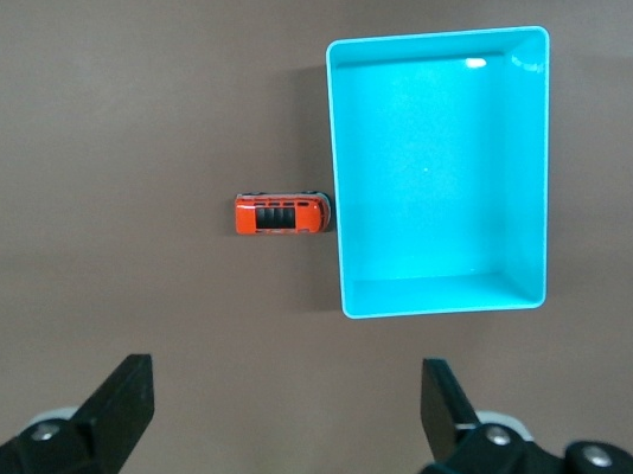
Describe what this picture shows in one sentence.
Seen from above, a small orange toy vehicle sits beside an empty bright blue plastic bin on a plain grey-brown surface, with two black gripper fingers at the bottom of the view.
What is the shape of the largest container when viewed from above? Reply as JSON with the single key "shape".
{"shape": "rectangle with rounded corners"}
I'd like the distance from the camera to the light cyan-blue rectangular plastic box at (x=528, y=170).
From the lens, the light cyan-blue rectangular plastic box at (x=528, y=170) is about 0.536 meters away.
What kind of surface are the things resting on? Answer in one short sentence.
They are resting on a plain, smooth, grey-brown surface.
